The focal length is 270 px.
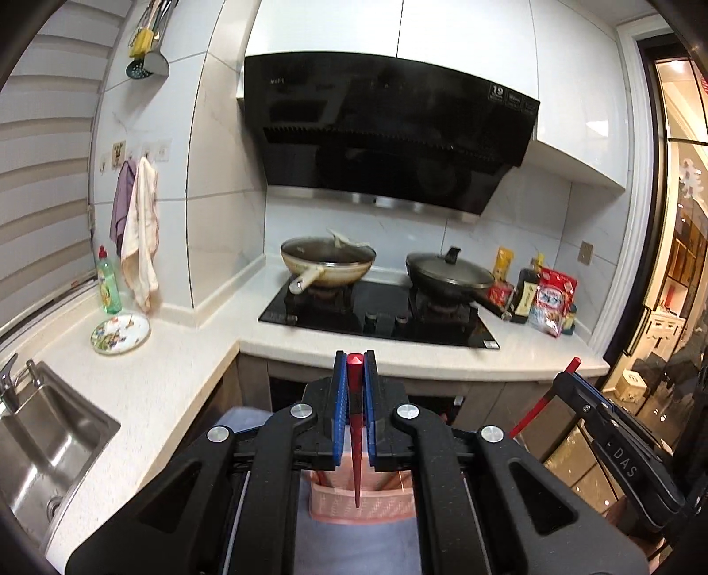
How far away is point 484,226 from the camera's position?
43.57 inches

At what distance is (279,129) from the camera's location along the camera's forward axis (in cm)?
77.0

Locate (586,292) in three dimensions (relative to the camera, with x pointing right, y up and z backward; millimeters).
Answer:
(1028, -24, -884)

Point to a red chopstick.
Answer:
(355, 442)

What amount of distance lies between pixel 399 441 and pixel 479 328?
3.001 feet

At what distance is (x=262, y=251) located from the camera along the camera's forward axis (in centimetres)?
118.6

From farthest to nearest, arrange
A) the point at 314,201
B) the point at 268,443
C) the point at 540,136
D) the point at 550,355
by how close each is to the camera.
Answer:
the point at 314,201
the point at 550,355
the point at 540,136
the point at 268,443

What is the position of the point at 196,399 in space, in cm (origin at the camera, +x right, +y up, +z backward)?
(-32.9, -23.3, -46.2)

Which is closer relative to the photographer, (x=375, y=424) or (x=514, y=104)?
(x=375, y=424)

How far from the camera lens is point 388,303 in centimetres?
99.6

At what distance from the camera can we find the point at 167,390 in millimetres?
448

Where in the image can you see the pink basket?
(363, 504)

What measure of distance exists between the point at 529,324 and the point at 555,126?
776 millimetres

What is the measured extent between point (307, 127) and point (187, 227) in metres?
0.454

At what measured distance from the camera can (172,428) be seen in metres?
0.369

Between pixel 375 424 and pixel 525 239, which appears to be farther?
pixel 525 239

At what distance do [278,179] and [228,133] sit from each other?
0.352 m

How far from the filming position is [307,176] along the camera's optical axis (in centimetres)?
97.7

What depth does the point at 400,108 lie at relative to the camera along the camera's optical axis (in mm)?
645
